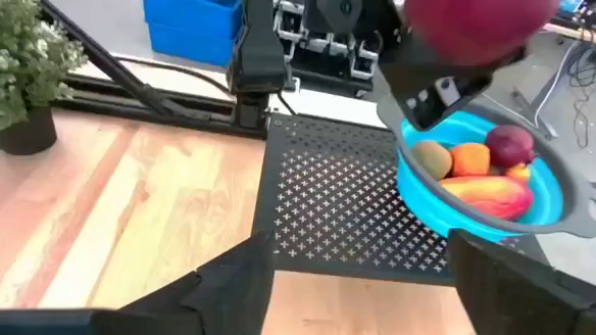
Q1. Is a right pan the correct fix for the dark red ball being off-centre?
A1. Yes

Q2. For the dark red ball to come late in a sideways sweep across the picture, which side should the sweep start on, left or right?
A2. Left

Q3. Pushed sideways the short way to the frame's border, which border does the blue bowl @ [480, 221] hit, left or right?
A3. Right

